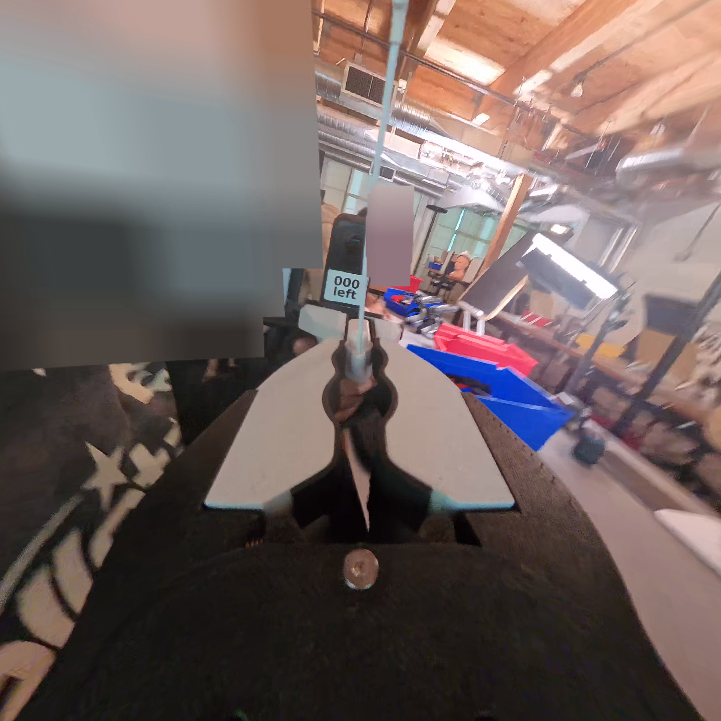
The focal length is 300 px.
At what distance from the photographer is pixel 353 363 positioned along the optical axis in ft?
0.438

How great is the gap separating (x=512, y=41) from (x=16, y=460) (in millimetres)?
5150

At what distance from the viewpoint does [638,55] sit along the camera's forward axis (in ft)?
10.067

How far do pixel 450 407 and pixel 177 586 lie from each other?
73 mm

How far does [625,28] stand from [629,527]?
14.986 feet

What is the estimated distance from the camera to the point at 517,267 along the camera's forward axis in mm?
1304

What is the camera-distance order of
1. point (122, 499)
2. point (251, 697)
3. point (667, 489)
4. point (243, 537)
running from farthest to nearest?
point (667, 489), point (122, 499), point (243, 537), point (251, 697)

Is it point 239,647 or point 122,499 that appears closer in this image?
point 239,647

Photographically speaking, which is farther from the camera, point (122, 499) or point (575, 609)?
point (122, 499)

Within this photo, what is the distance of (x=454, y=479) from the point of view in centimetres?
6.9

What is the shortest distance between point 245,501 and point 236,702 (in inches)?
1.20

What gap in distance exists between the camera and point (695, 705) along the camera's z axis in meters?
0.275

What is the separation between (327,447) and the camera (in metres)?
0.076

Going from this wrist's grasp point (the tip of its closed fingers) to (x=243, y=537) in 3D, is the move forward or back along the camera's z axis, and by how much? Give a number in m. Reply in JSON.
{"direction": "back", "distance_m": 0.087}

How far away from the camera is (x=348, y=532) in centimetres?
33.1

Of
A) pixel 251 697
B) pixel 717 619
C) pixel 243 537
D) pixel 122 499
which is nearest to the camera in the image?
pixel 251 697

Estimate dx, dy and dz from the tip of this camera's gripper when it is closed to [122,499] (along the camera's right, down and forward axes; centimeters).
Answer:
(-20.4, 12.8, 11.6)

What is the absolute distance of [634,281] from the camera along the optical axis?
4773mm

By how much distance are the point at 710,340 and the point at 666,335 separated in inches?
48.08

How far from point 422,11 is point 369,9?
60.4 centimetres

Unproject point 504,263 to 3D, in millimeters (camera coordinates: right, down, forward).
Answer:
(666, -450, 1395)

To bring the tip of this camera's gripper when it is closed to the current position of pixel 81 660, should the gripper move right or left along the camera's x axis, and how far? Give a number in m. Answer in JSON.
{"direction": "left", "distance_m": 0.039}

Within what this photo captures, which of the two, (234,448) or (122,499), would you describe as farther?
(122,499)

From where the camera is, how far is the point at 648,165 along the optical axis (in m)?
3.480

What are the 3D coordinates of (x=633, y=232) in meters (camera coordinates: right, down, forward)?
(4.462, -2.095, 4.941)

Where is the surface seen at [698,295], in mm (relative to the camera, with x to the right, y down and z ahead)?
(4457, -855, 3991)

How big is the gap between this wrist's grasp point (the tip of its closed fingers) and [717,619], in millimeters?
588
